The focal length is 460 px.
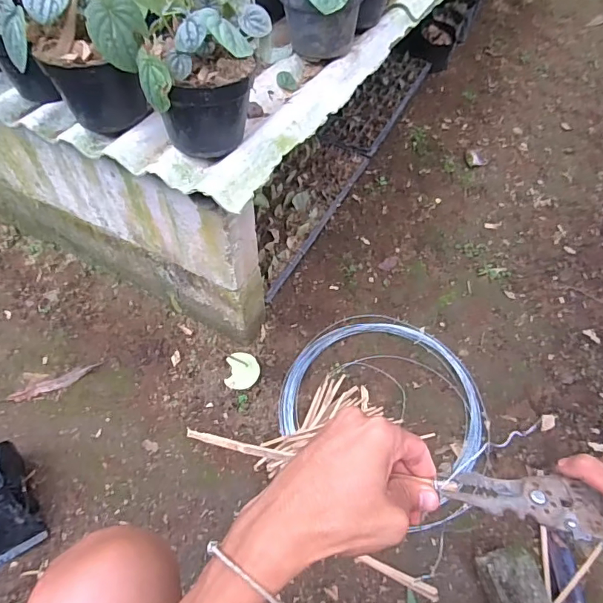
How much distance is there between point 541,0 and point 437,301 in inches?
68.49

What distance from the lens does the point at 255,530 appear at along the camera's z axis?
27.9cm

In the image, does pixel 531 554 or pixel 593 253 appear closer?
pixel 531 554

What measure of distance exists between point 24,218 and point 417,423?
930 mm

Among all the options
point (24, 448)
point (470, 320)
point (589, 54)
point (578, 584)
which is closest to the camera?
point (578, 584)

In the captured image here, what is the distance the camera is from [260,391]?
0.882m

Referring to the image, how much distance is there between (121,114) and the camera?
589 mm

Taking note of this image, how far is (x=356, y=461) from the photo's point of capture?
29.2 centimetres

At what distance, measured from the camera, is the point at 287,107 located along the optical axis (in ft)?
2.085

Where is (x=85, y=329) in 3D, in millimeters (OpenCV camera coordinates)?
(-441, 56, 956)

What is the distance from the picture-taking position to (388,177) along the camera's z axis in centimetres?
121.7

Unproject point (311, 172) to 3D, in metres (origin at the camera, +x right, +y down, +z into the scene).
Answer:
(0.025, -0.328, 1.155)

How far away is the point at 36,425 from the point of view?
84.0cm

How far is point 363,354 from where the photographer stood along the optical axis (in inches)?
36.62

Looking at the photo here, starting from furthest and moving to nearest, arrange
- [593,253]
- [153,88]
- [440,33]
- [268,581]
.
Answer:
[440,33]
[593,253]
[153,88]
[268,581]

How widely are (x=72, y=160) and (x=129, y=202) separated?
0.109 metres

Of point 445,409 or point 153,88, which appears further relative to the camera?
point 445,409

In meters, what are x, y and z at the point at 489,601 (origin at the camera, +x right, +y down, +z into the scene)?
(0.276, 0.440, 0.683)

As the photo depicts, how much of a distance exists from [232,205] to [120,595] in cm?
37.8

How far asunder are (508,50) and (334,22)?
1.307 m

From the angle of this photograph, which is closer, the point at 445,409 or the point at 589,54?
the point at 445,409

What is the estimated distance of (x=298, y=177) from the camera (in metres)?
1.140

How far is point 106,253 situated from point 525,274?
0.912 metres
